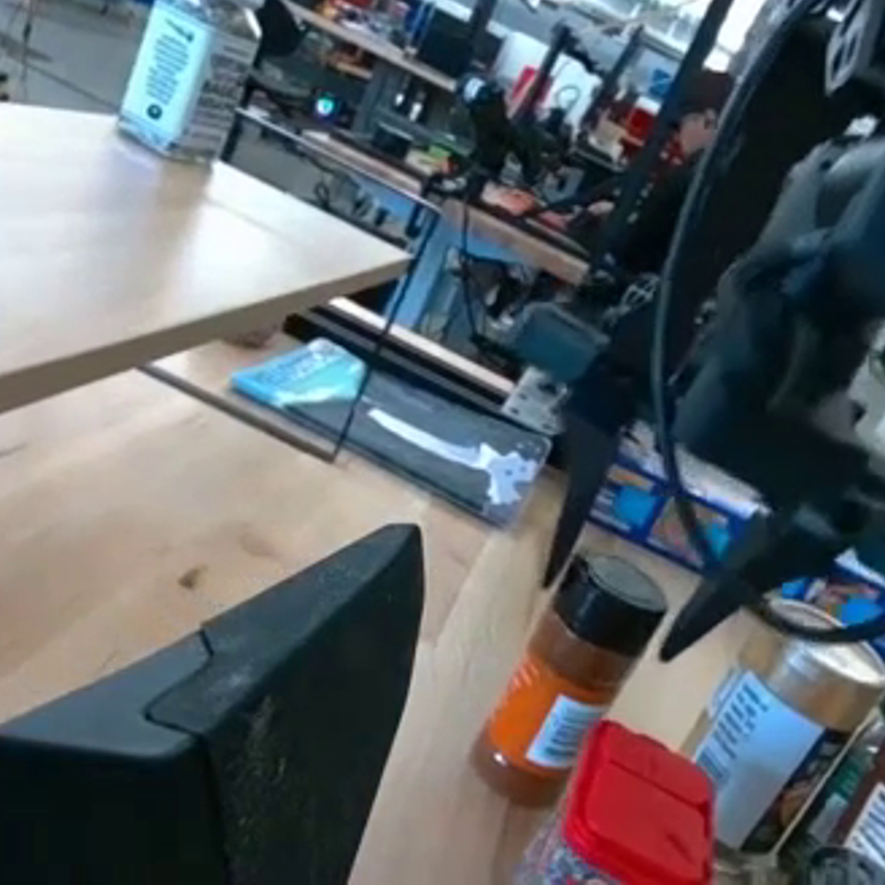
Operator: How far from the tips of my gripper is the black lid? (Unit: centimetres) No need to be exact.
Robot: 24
